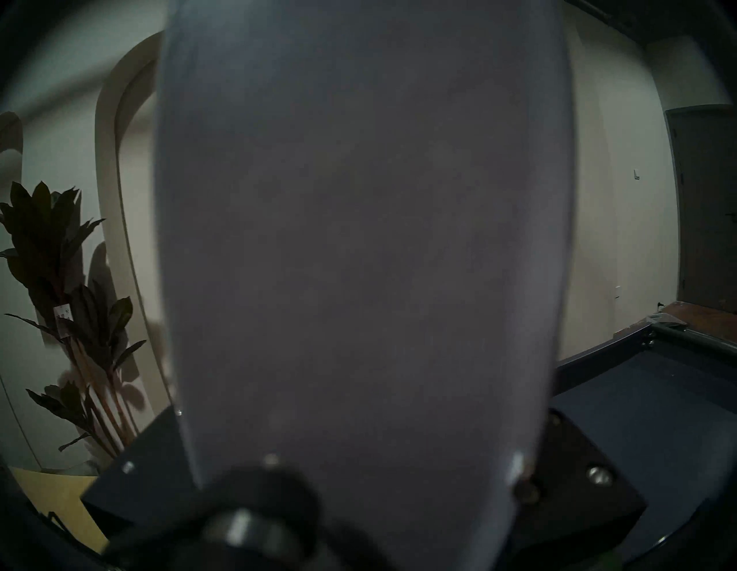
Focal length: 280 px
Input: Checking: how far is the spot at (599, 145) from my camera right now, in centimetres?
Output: 159.4 cm
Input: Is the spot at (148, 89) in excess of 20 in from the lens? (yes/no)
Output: yes
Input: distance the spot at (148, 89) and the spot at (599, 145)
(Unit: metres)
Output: 2.702 m
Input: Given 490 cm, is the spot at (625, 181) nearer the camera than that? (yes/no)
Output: yes
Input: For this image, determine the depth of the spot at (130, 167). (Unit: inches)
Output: 45.4 in
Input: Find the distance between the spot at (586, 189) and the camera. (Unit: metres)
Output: 1.600 m
